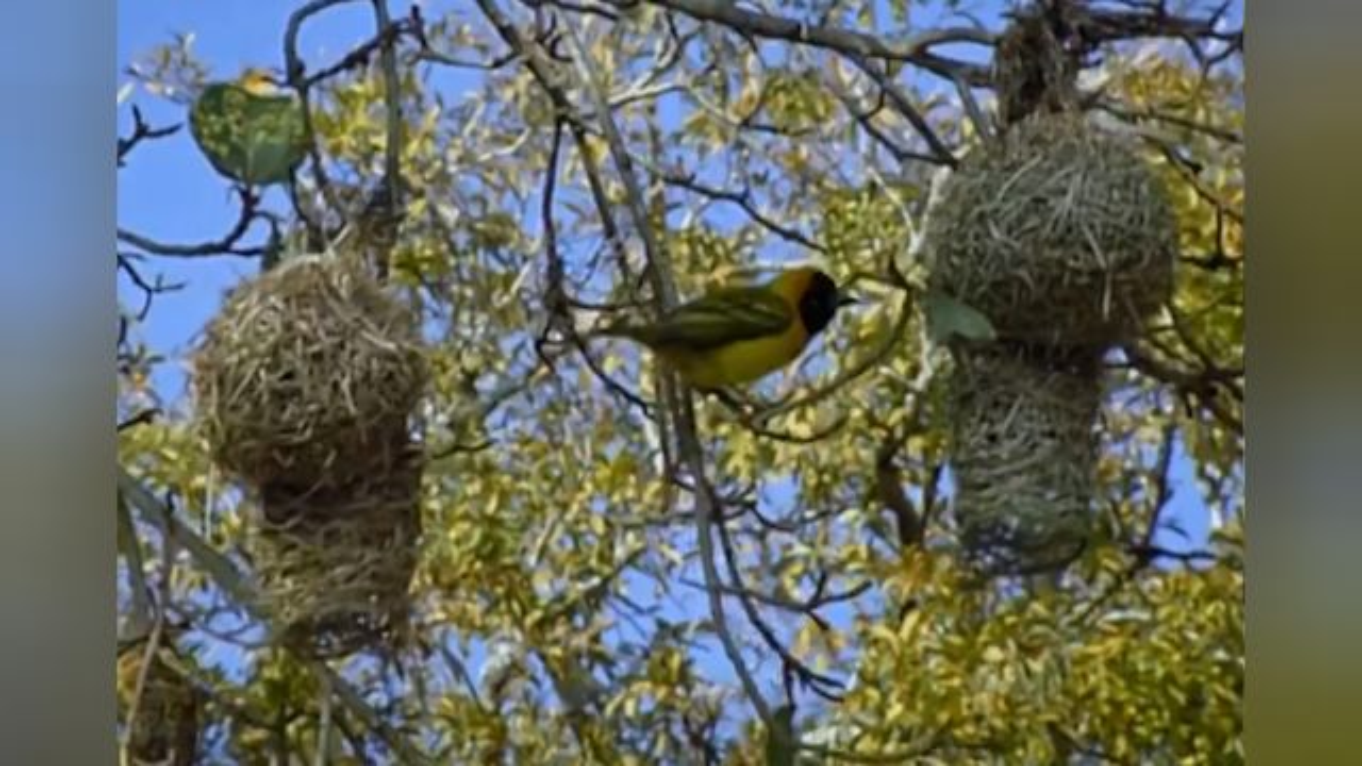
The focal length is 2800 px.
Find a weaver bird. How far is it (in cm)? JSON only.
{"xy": [741, 328], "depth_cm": 150.9}
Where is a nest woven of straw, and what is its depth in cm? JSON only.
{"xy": [1056, 235], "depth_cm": 149.0}
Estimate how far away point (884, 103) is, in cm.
151.1
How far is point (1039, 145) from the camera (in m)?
1.497
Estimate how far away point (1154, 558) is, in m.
1.489
